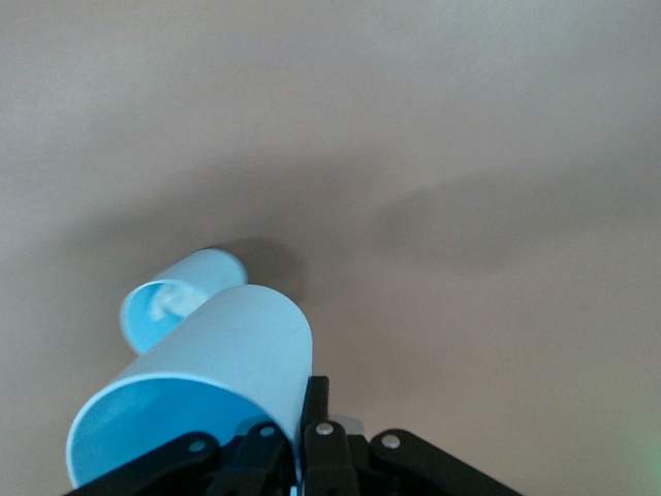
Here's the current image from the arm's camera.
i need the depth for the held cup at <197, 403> Roughly 17.8 cm.
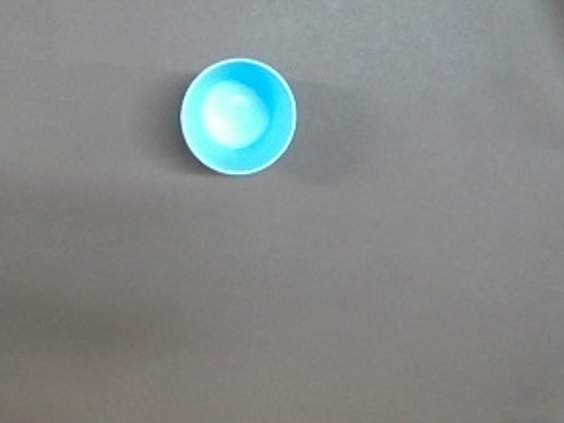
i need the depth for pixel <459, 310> Roughly 63.1 cm.
